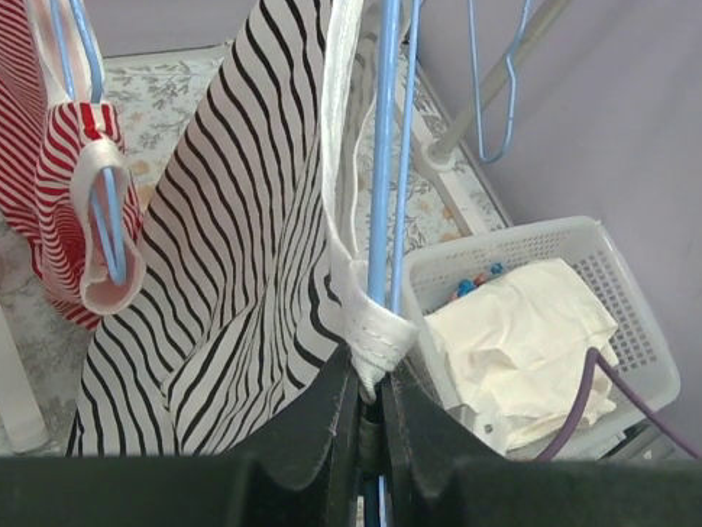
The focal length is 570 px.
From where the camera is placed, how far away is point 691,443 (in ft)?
2.44

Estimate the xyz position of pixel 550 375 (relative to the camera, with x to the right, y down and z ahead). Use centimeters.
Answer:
(24.5, 13.7, 67.9)

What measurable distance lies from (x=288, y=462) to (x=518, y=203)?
0.86 meters

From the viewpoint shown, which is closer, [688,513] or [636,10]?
[688,513]

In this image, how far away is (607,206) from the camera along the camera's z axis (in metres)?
0.76

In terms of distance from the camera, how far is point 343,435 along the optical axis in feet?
0.31

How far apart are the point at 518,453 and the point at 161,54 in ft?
2.17

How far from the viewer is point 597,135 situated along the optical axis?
2.431 ft

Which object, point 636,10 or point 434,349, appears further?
point 636,10

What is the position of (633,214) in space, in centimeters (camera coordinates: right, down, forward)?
(36.9, -6.3, 72.7)

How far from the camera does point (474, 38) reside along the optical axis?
2.816 feet

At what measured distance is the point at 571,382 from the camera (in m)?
0.67

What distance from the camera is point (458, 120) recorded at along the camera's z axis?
0.75 metres

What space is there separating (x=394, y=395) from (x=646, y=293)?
0.74 meters

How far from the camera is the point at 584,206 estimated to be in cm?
78.6

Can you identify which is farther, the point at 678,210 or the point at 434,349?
the point at 678,210

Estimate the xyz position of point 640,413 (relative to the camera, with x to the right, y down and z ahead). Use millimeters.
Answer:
(348, 180, 656)

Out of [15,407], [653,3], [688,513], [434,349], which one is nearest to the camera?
[688,513]

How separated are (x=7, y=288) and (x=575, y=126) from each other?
70.2cm

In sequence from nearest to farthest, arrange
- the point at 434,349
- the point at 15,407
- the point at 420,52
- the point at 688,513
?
the point at 688,513 → the point at 15,407 → the point at 434,349 → the point at 420,52

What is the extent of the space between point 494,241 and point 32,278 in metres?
0.51

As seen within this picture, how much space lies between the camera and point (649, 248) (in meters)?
0.72

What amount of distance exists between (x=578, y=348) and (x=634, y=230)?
173 millimetres
